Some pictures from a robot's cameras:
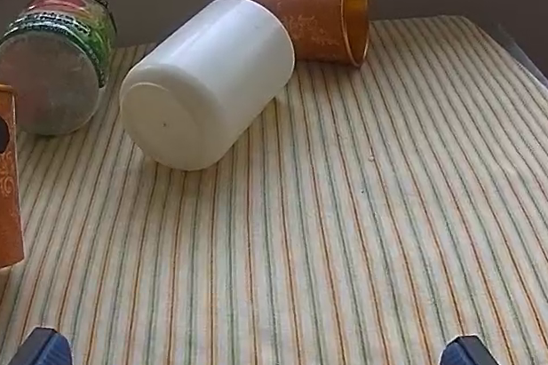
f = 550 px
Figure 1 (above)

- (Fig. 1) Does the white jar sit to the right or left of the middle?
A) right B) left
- B)
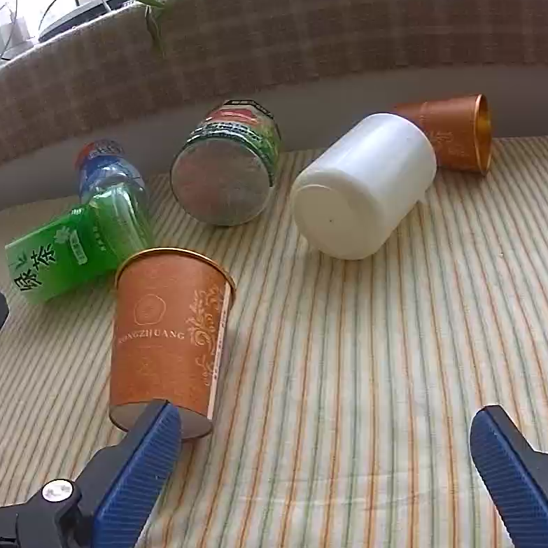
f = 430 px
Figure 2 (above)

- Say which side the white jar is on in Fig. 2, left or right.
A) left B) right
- B)
